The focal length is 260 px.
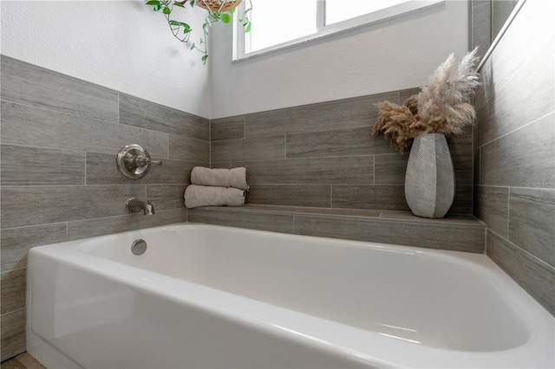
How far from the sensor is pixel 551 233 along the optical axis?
1.64ft

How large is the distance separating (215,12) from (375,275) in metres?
1.64

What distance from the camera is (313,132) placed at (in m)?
1.54

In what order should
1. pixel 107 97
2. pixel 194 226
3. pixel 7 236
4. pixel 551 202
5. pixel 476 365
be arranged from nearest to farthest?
pixel 476 365, pixel 551 202, pixel 7 236, pixel 107 97, pixel 194 226

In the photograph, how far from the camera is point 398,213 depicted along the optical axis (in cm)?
126

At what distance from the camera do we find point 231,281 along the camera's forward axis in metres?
1.34

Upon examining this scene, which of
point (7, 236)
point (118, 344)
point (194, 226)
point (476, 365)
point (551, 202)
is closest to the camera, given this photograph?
point (476, 365)

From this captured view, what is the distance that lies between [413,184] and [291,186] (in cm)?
70

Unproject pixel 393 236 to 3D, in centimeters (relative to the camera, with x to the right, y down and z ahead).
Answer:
(47, 21, 106)

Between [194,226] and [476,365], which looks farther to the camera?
[194,226]

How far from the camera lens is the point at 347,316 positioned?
3.50 ft

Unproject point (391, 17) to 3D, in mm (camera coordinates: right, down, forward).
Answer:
(593, -868, 1341)

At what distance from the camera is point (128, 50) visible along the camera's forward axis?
132 cm

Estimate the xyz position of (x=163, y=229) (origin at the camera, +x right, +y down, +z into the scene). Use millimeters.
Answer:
(-617, 246, 1395)

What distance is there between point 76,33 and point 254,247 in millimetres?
1235

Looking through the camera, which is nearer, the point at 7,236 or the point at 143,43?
the point at 7,236

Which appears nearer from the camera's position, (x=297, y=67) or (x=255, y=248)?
(x=255, y=248)

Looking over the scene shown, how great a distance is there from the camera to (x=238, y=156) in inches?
70.7

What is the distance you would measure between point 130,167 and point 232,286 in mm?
793

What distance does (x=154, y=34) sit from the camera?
1.46 meters

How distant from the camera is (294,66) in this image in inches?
63.0

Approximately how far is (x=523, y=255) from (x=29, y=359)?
5.34ft

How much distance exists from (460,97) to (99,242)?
1.62 m
